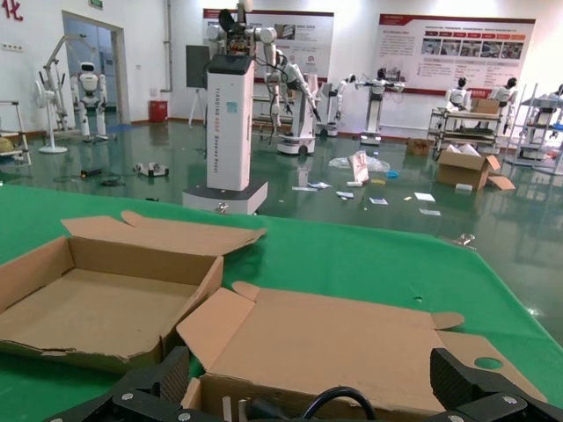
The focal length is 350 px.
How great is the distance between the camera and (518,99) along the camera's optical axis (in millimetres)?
6434

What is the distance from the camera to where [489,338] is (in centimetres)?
43.7

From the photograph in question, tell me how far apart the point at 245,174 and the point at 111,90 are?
5.018 metres

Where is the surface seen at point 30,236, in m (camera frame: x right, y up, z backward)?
(-0.461, -0.043, -0.620)

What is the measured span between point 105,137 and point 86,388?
6.404 m

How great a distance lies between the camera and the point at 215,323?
364 millimetres

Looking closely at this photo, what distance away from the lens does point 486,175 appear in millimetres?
4594

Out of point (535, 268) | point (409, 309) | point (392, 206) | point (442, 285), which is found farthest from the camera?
point (392, 206)

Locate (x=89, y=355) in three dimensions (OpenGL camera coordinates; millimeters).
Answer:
(-179, -132, -315)

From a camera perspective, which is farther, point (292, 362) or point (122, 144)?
point (122, 144)

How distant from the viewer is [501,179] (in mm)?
4722

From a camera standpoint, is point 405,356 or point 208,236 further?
point 208,236

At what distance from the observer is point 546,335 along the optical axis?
0.450 m

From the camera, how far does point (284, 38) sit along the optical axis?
271.22 inches

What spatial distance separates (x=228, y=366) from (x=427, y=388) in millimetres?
183

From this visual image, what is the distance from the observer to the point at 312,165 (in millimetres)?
5136

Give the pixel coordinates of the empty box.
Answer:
[96,308]

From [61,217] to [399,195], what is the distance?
374.2 centimetres
